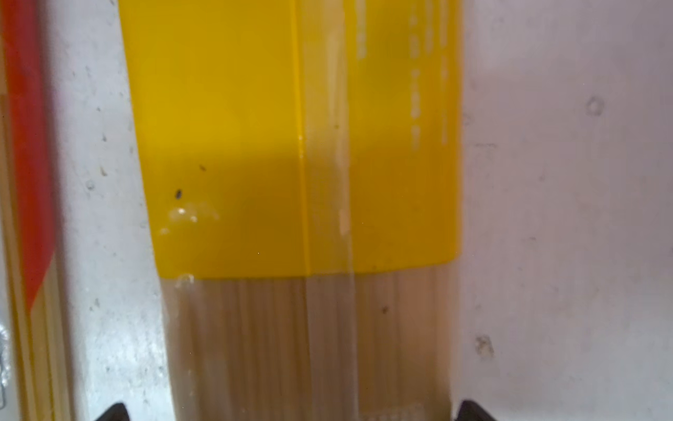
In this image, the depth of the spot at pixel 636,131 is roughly 10.8cm.
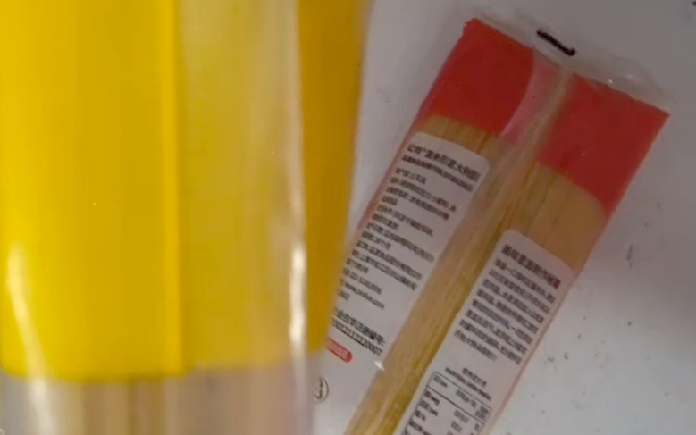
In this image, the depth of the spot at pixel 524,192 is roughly 28.6cm.
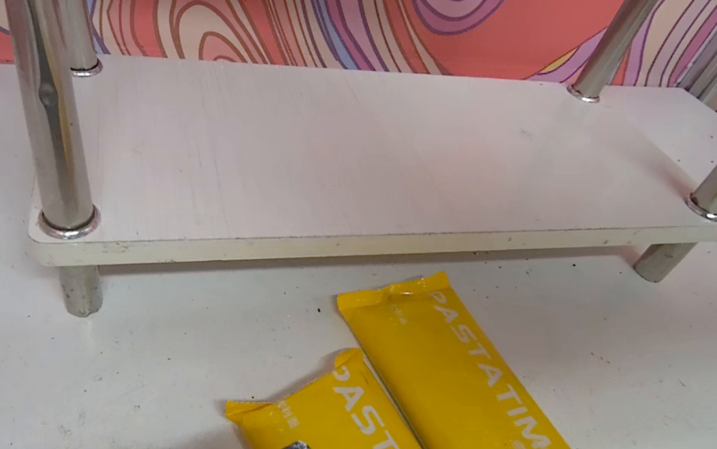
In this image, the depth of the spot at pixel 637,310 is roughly 43.7cm.
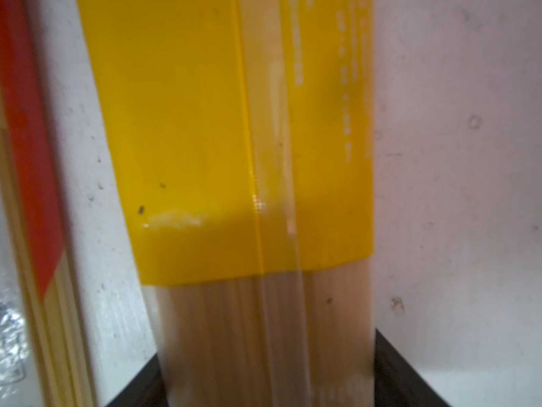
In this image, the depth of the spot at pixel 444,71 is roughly 7.9cm.
